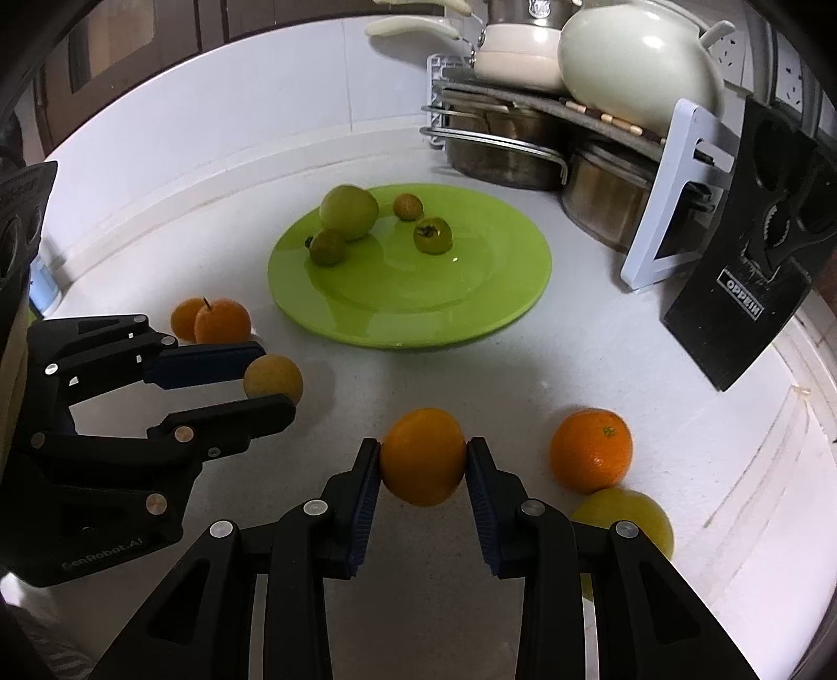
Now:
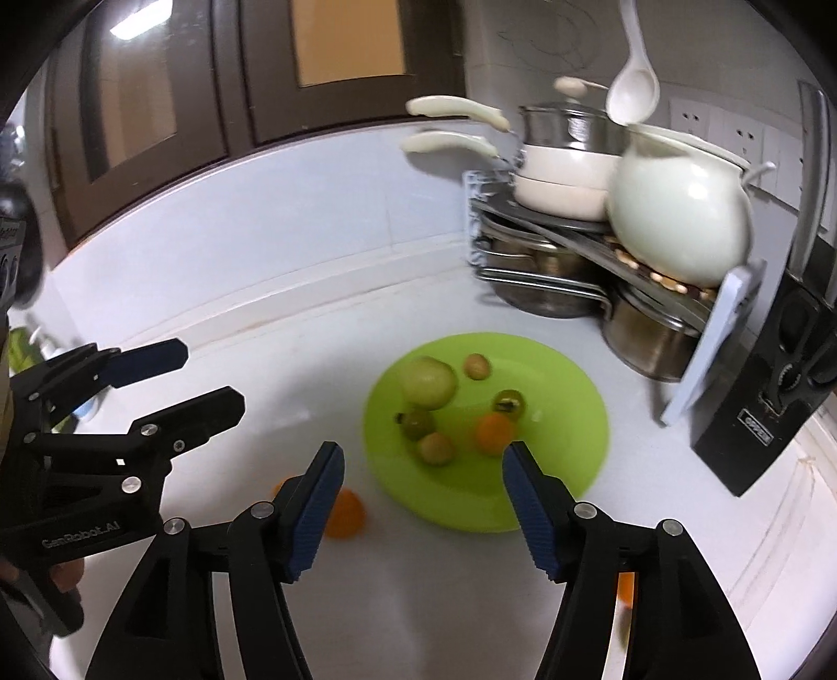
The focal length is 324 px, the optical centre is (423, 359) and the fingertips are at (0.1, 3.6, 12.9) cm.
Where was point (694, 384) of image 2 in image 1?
[656, 225]
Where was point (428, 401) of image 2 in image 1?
[341, 225]
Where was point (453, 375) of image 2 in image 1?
[376, 205]
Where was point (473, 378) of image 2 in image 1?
[401, 218]
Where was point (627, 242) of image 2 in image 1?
[578, 90]
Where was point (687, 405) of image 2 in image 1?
[649, 254]
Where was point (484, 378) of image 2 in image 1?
[414, 220]
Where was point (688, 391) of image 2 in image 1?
[650, 234]
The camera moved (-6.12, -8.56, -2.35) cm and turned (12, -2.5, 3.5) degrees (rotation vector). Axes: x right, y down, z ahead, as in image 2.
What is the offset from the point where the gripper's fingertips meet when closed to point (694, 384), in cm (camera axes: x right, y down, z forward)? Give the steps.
In image 1: (656, 225)
Lens distortion: too large to triangulate
Depth ~ 19.6 cm
Right of the camera ~ 22.3 cm
Down from the camera ~ 2.0 cm
From the fingertips = (right, down, depth) - fingertips = (22.3, 2.0, 19.6) - (0.1, 3.6, 12.9) = (22.2, -1.6, 6.7) cm
Would the fingertips close on that exact spot? no
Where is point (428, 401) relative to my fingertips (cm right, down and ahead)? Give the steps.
In image 1: (341, 225)
Lens distortion: too large to triangulate
Depth ~ 27.9 cm
Right of the camera = (x - centre x) * depth / focal length = (428 - 423) * 27.9 / 324 = 0.4 cm
Down from the camera = (y - centre y) * depth / focal length = (401 - 359) * 27.9 / 324 = 3.6 cm
From the fingertips = (right, down, depth) - fingertips = (0.4, 3.6, 27.9) - (0.1, 3.6, 12.9) = (0.3, 0.0, 15.0) cm
Would the fingertips close on that exact spot? no
